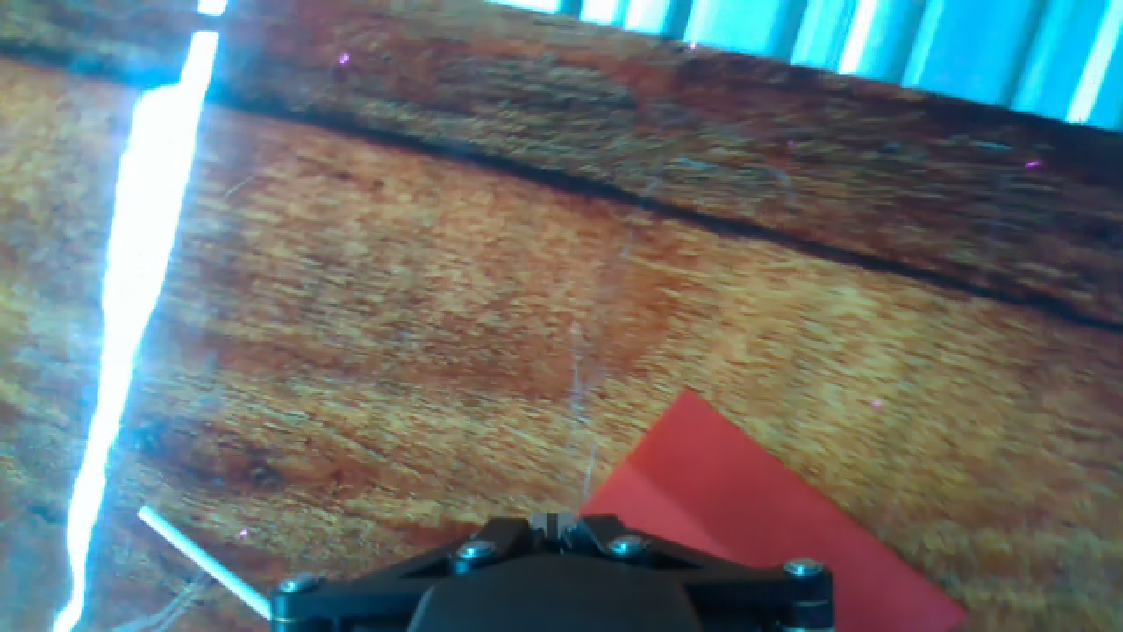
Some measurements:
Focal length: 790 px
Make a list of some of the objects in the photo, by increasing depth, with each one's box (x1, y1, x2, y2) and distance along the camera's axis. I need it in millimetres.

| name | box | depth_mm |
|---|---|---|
| red paper | [581, 391, 965, 632] | 321 |
| white stick | [139, 506, 272, 621] | 366 |

